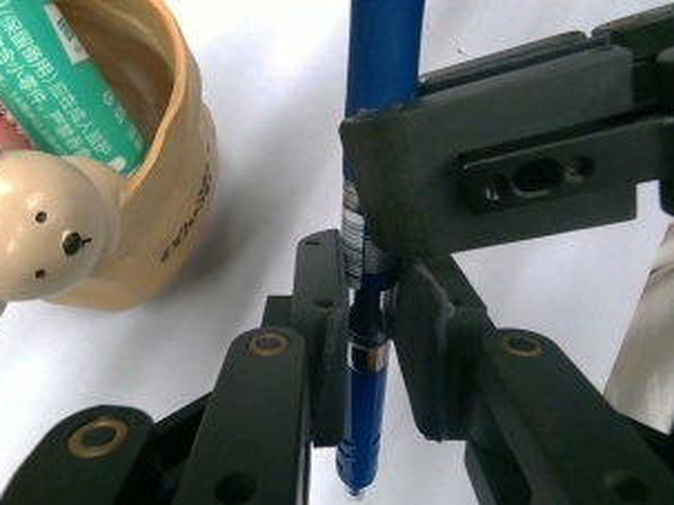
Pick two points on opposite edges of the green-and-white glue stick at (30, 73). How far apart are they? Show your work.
Physical size ≈ 2.2 cm
Opposite edges: (3, 101), (73, 33)
Size in the image = √((73 − 3)² + (101 − 33)²) = 98 px
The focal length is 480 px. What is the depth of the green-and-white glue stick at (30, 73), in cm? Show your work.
Depth = focal length × physical size / size in the image = 480 × 2.2 / 98 = 10.8 cm
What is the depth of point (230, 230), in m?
0.19
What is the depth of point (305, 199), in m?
0.19
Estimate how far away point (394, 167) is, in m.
0.06
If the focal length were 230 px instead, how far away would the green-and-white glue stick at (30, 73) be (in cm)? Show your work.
Depth = focal length × physical size / size in the image = 230 × 2.2 / 98 = 5.2 cm
